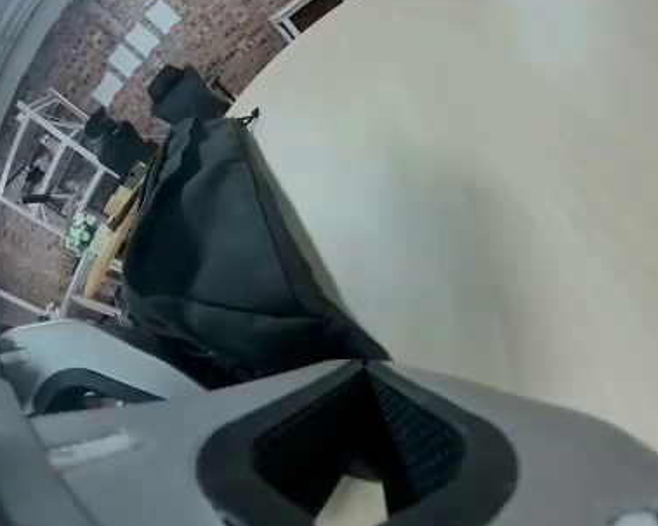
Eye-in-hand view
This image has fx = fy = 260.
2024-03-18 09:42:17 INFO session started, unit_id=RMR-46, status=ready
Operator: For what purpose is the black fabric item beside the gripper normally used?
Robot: Carrying belongings
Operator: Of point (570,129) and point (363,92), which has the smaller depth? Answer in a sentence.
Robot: That's point (570,129).
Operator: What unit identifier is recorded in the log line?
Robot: The recorded unit identifier is RMR-46.
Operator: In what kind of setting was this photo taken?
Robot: An indoor room with brick-patterned walls
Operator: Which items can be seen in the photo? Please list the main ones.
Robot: Black bag, pale tabletop, dark chairs, white frame, brick wall, gripper
